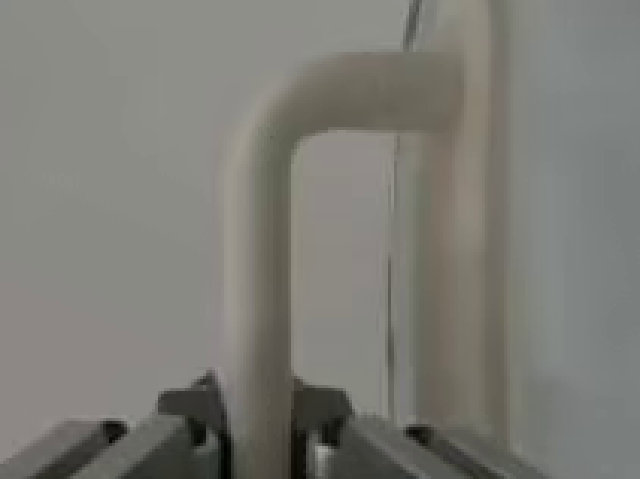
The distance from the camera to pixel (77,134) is 57.7cm.
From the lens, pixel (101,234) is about 58.1cm away.
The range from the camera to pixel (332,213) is 59.7cm.
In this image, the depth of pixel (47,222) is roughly 57.8cm.
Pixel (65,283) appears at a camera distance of 58.1cm.
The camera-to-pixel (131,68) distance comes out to 57.8cm.
